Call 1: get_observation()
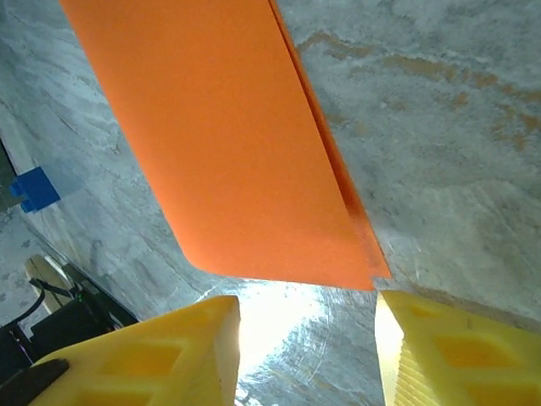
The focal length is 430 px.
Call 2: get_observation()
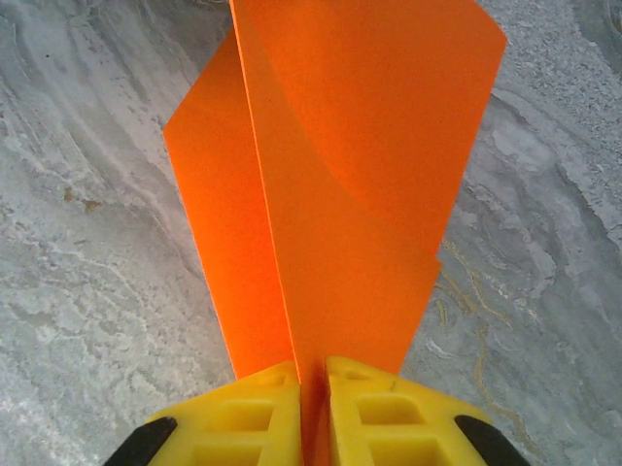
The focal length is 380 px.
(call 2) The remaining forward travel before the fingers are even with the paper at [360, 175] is 5.3 centimeters.
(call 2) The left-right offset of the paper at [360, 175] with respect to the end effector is 1.5 centimeters right.
